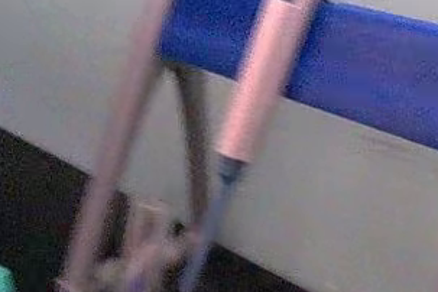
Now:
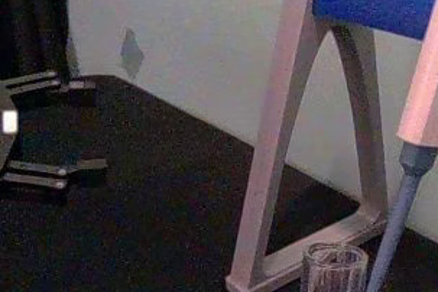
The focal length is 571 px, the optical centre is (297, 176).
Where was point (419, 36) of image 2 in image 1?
[237, 77]
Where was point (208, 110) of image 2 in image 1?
[46, 139]
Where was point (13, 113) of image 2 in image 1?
out of view
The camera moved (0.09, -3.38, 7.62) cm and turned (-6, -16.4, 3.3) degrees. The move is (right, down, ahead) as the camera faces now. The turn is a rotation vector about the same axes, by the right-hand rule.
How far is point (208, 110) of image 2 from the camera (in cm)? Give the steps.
Same point in image 1: (46, 139)
Lens distortion: small
Without the rotation = (46, 139) rotated by (6, 16.4, -3.3) degrees = (219, 92)
Disparity in y = 92 - 110 = -18 px
Pixels from centre = 92 - 176 = -84 px
Depth = (focal length * move down - pixels from centre * move ahead) / disparity = (571 * (-3.38) - (-84) * 7.62) / (-18) = (-1929.98 - (-640.08)) / (-18) = -1289.9 / (-18) = 71.7 cm
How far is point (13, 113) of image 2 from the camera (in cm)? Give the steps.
Same point in image 1: out of view, so can't triangulate
Depth by eye ≈ 36.6 cm
